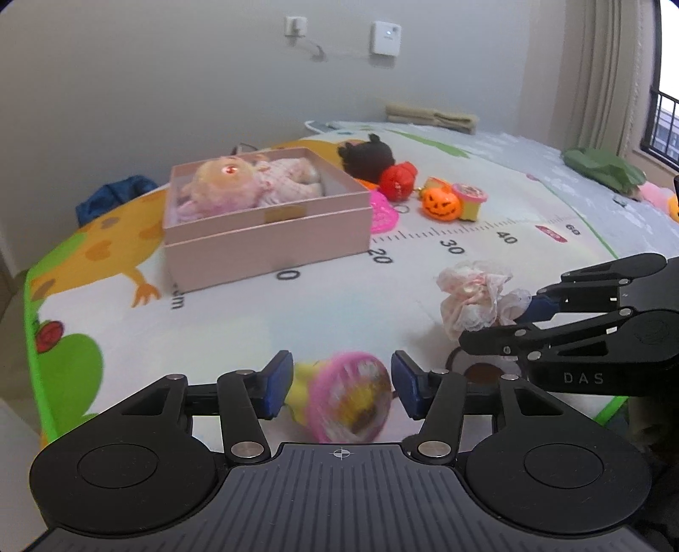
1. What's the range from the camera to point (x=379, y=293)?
28.6 cm
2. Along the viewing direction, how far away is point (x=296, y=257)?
30.3 cm
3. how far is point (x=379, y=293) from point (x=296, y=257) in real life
8.6 cm
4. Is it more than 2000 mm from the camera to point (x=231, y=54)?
Nope
